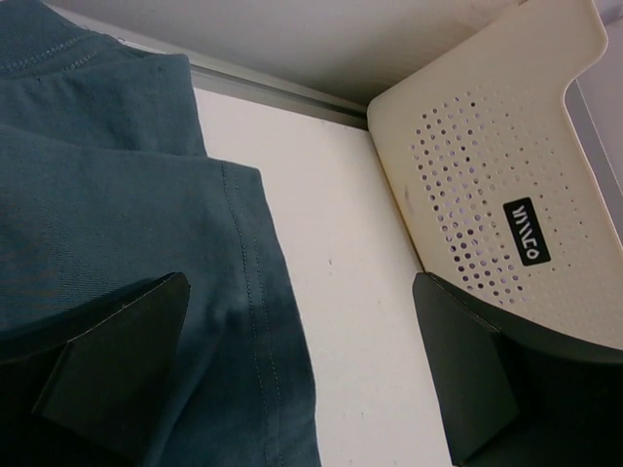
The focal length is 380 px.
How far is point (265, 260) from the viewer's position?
0.193m

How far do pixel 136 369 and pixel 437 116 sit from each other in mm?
301

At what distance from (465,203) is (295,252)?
18.0 cm

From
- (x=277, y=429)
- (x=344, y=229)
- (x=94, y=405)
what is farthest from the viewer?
(x=344, y=229)

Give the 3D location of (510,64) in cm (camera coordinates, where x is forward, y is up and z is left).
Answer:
(28.3, 13.1, -15.2)

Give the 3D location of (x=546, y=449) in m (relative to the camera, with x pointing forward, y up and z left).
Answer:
(0.068, -0.039, -0.044)

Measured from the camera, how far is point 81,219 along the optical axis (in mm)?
133

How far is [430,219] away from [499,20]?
0.165 meters

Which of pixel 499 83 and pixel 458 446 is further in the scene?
pixel 499 83

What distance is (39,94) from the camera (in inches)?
5.37

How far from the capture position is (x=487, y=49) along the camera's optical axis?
0.291 meters

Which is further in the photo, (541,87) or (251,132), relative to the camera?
(541,87)

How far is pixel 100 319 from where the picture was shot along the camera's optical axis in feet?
0.312

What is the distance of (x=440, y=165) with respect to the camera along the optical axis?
1.077 feet

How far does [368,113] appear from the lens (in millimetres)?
361

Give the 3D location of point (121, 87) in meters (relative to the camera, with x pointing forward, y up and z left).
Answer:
(0.160, 0.064, 0.081)

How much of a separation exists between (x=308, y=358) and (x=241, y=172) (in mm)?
104

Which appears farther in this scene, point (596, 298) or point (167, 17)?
point (596, 298)

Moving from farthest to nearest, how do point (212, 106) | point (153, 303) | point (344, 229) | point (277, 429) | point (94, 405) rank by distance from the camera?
point (344, 229)
point (212, 106)
point (277, 429)
point (153, 303)
point (94, 405)

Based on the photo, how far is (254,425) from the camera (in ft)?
0.517

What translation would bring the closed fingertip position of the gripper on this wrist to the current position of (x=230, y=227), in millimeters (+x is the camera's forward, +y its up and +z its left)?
(32, 21, 33)

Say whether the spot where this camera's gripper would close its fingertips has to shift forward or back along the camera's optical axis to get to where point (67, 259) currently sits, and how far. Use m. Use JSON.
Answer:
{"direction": "back", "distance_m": 0.023}

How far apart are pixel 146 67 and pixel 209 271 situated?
99mm

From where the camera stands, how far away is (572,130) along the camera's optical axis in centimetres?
27.0

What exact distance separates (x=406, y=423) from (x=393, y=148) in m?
0.229

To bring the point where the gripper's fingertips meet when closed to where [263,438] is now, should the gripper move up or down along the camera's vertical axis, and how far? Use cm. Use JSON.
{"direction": "down", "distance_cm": 6.9}

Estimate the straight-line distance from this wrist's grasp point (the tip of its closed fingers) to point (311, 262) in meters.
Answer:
0.081
